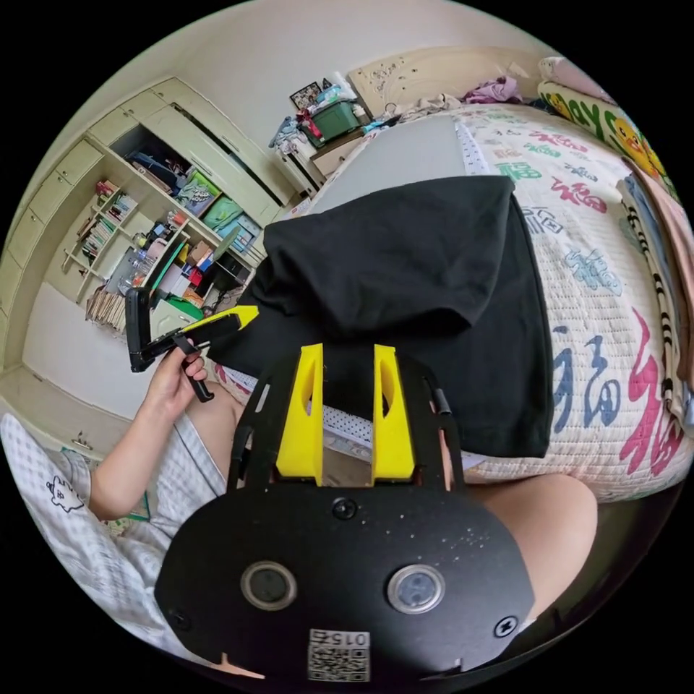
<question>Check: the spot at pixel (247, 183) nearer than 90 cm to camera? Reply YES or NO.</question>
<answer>NO.</answer>
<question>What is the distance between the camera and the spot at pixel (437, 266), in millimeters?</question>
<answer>279 mm.</answer>
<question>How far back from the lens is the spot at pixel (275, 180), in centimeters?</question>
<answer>247.7 cm.</answer>
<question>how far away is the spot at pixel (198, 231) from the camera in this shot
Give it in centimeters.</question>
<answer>192.6 cm.</answer>
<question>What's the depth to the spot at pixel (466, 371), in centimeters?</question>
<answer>22.5 cm.</answer>
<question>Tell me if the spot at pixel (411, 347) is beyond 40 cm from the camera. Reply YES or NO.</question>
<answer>NO.</answer>
